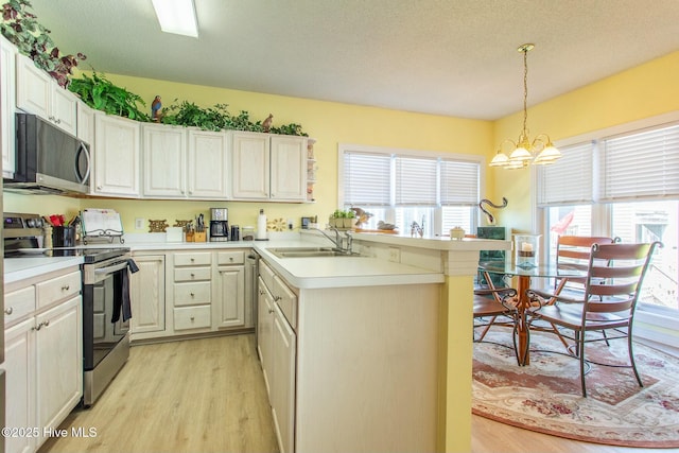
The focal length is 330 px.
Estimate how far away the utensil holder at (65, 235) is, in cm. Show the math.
Endpoints: (52, 236), (75, 236)
Real span ≈ 19.7 cm
Span in the image = 75 − 52 = 23 px
Depth = focal length × real span ÷ span in the image = 330 × 19.7 ÷ 23 = 282.7 cm
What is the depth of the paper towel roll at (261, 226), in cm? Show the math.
Endpoints: (261, 208), (261, 240)
Real span ≈ 36.9 cm
Span in the image = 240 − 208 = 32 px
Depth = focal length × real span ÷ span in the image = 330 × 36.9 ÷ 32 = 380.5 cm
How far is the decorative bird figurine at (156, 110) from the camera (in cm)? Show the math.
Endpoints: (156, 95), (156, 122)
Real span ≈ 27.8 cm
Span in the image = 122 − 95 = 27 px
Depth = focal length × real span ÷ span in the image = 330 × 27.8 ÷ 27 = 339.8 cm
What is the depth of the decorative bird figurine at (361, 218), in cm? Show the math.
Endpoints: (351, 207), (372, 215)
Real span ≈ 20.2 cm
Span in the image = √((372 − 351)² + (215 − 207)²) = 22 px
Depth = focal length × real span ÷ span in the image = 330 × 20.2 ÷ 22 = 303.0 cm
